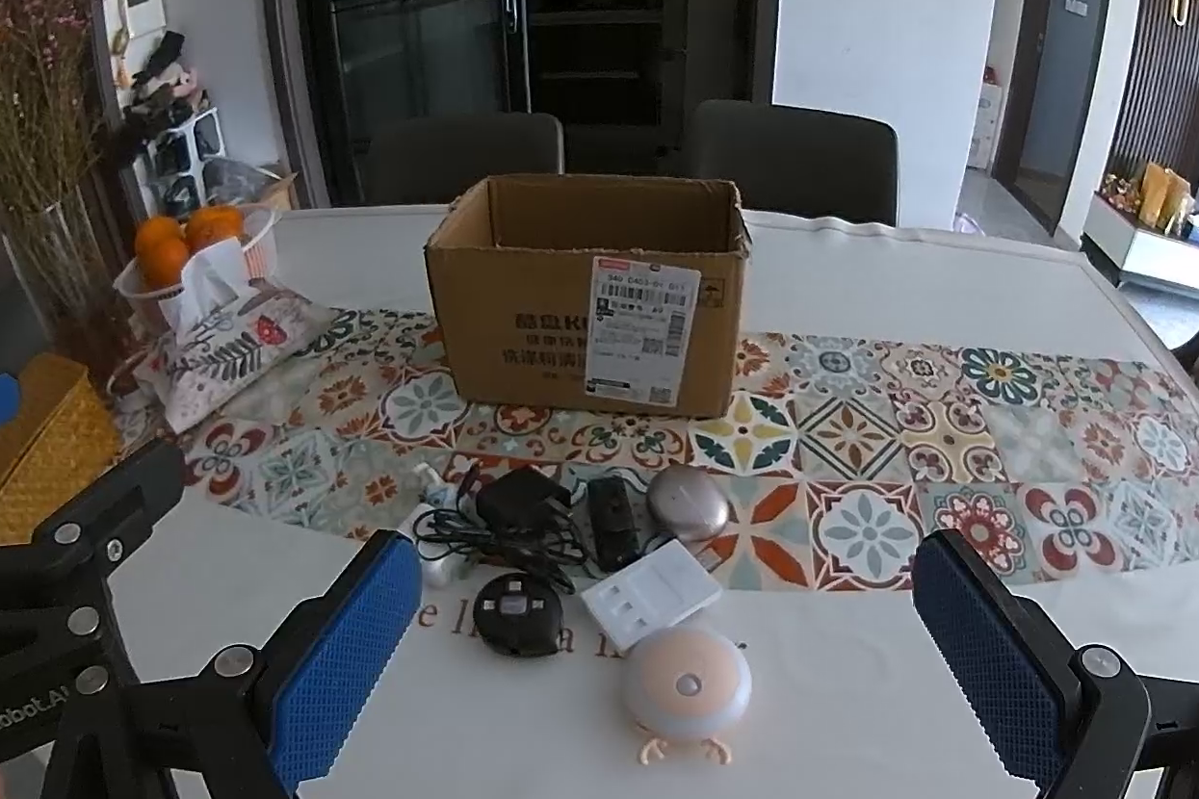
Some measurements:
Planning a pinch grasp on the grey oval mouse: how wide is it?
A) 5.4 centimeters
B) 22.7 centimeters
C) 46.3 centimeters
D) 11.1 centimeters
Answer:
A) 5.4 centimeters
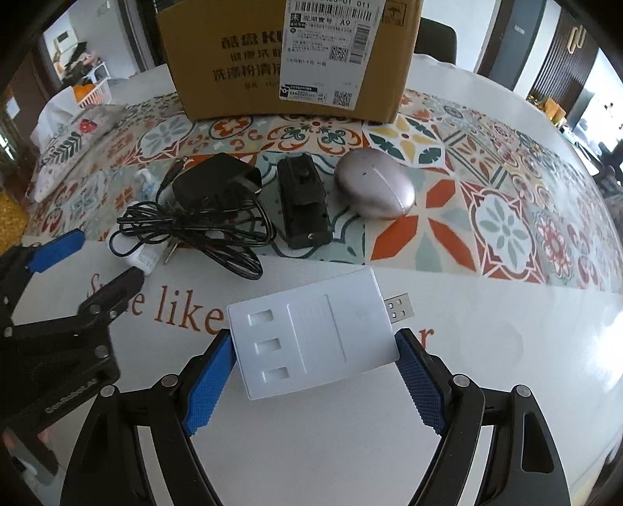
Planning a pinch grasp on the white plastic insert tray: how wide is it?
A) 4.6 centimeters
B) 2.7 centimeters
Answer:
A) 4.6 centimeters
